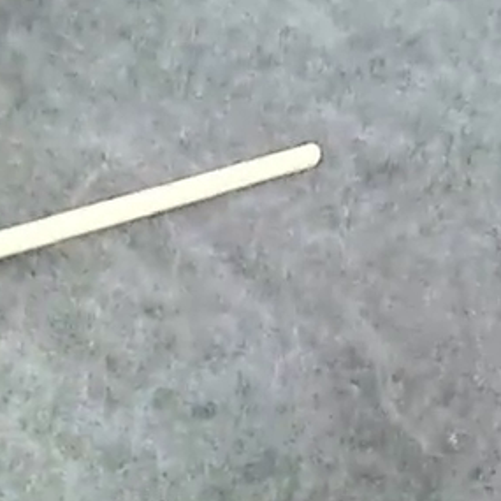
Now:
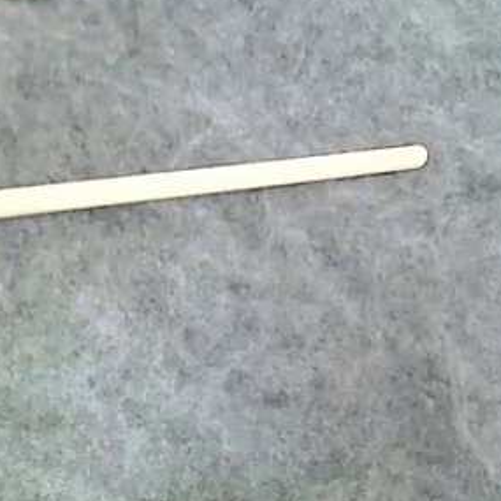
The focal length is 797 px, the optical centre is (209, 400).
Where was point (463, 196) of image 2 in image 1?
[362, 184]
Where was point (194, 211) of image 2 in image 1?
[100, 245]
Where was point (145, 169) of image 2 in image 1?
[47, 212]
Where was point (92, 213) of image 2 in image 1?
[2, 263]
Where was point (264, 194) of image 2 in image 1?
[166, 216]
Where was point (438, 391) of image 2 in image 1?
[362, 376]
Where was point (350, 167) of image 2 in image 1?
[248, 176]
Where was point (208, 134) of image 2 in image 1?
[104, 168]
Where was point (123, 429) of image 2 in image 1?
[60, 463]
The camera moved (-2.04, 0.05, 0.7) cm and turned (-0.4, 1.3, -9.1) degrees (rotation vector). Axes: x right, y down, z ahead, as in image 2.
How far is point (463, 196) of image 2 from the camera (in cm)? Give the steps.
Same point in image 1: (362, 184)
Lens distortion: small
Corrected for the turn = (362, 184) rotated by (0.4, -1.3, 9.1) degrees = (376, 204)
Parallax in x = 376 - 463 = -87 px
Pixels from centre = 376 - 209 = 167 px
Depth = (focal length * move right - pixels from centre * move ahead) / parallax = (797 * (-2.04) - 167 * 0.7) / (-87) = (-1625.88 - 116.9) / (-87) = -1742.78 / (-87) = 20.0 cm
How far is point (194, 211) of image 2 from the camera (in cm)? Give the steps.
Same point in image 1: (100, 245)
Lens distortion: small
Corrected for the turn = (100, 245) rotated by (0.4, -1.3, 9.1) degrees = (108, 222)
Parallax in x = 108 - 194 = -86 px
Pixels from centre = 108 - 209 = -101 px
Depth = (focal length * move right - pixels from centre * move ahead) / parallax = (797 * (-2.04) - (-101) * 0.7) / (-86) = (-1625.88 - (-70.7)) / (-86) = -1555.18 / (-86) = 18.1 cm
